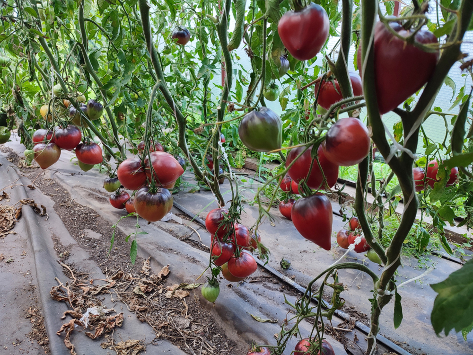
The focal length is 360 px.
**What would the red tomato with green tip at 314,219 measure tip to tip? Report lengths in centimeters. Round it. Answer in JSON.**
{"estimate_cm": 9}

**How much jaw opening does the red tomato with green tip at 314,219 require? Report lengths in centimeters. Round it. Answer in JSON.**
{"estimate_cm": 6}

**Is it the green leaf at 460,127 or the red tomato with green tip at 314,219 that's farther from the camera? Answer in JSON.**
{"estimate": "red tomato with green tip"}

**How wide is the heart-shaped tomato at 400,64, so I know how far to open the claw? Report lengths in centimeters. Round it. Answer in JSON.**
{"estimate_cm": 9}

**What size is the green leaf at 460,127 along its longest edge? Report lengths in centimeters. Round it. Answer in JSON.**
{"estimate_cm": 8}

